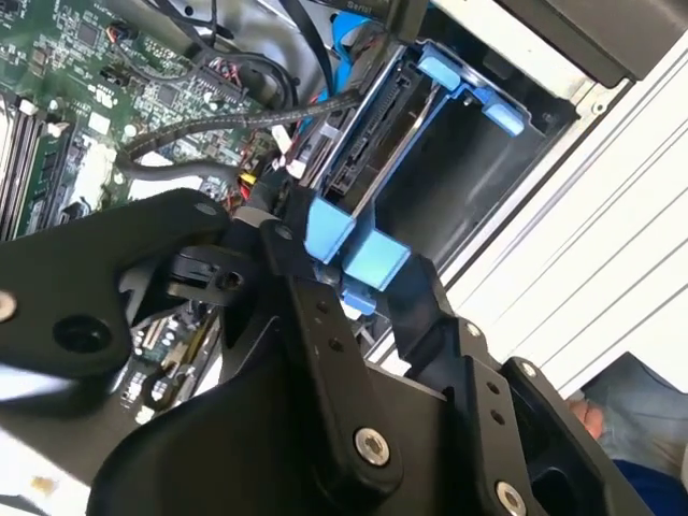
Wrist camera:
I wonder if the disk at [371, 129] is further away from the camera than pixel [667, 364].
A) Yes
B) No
B)

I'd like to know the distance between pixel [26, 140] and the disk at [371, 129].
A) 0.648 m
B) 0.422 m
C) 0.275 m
C)

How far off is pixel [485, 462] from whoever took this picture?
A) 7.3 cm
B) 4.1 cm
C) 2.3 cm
A)

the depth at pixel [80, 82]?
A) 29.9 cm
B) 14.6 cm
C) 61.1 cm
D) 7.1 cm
A)

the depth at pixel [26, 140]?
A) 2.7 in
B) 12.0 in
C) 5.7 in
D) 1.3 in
B)

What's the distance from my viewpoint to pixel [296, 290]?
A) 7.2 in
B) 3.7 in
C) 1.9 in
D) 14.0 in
B)

